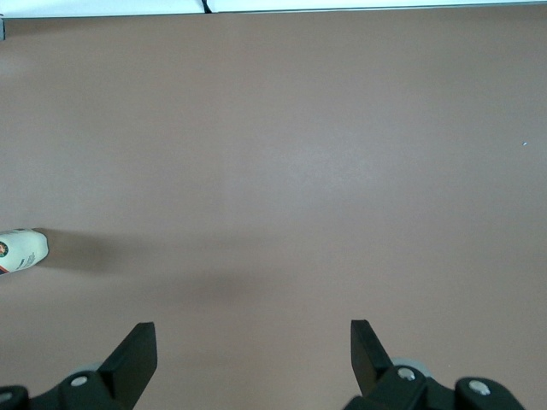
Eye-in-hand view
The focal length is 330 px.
- Find the distance between the point at [225, 82] and the camera.
- About 0.627 metres
- Please report the distance between the lens and the point at [415, 274].
- About 0.645 metres
- How far into the scene is the point at [391, 136], counting from the camera?
- About 0.634 metres
- I'd like the distance from the camera to the point at [311, 324].
- About 0.648 metres
- Camera distance of the point at [422, 307]?
- About 0.648 metres
